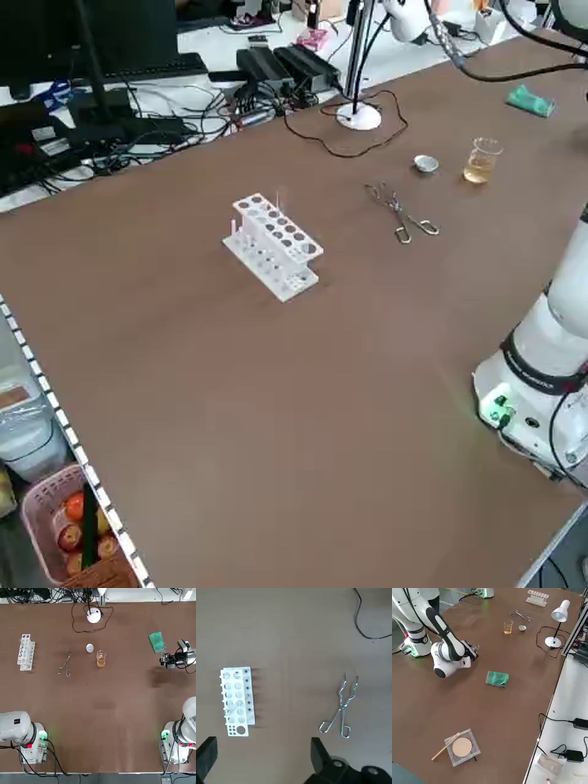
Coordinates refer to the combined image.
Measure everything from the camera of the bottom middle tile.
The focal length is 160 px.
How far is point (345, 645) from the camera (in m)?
0.517
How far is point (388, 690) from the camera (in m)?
0.531
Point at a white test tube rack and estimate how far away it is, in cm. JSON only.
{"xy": [236, 700], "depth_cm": 50.3}
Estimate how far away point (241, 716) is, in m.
0.512
